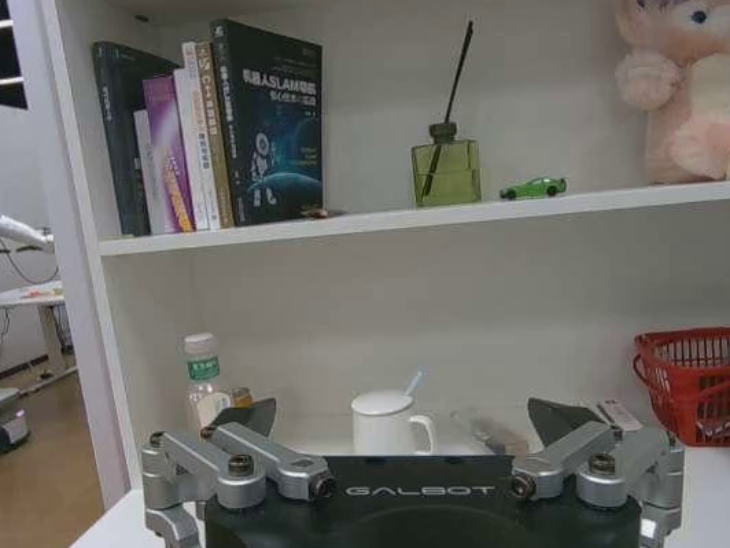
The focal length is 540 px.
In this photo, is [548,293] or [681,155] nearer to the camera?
[681,155]

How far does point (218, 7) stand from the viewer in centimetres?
32.0

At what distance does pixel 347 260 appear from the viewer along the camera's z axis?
35.3 cm

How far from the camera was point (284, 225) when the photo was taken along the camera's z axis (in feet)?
0.81

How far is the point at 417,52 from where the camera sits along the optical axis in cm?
32.1

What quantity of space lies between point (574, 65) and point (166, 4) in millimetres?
236

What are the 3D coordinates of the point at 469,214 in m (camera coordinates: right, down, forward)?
(0.048, -0.027, 0.246)

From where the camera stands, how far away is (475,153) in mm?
308

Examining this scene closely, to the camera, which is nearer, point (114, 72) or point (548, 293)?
point (114, 72)

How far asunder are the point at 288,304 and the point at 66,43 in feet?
0.62

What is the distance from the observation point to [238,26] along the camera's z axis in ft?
0.89

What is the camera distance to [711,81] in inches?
10.10

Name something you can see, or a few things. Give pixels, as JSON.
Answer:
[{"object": "green-labelled clear bottle", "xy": [205, 379]}]

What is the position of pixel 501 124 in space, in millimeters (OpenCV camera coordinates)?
(81, -89, 321)

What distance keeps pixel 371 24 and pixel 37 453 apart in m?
1.14

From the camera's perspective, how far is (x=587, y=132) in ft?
1.03

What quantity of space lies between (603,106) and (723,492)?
0.21m
